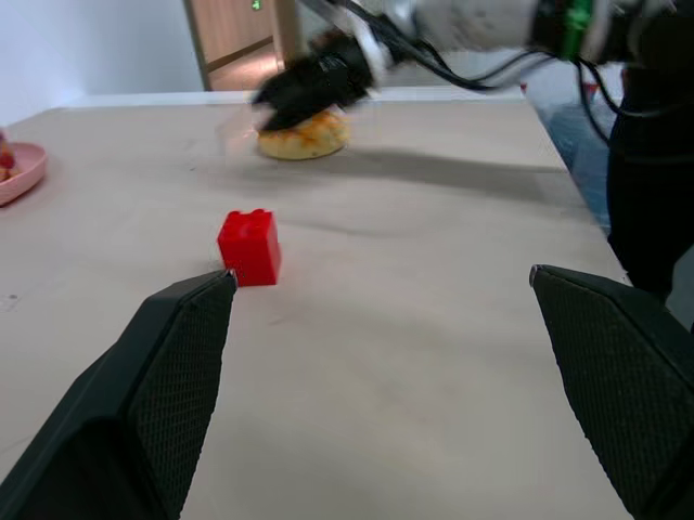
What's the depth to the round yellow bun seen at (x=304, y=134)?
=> 42.6 centimeters
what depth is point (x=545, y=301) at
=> 9.7 centimeters
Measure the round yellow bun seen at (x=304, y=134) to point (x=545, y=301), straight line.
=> 36.6 centimeters
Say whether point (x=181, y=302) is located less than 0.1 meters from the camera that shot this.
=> yes
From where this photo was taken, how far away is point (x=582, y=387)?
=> 8.0 centimeters
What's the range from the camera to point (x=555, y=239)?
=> 30.6 centimeters
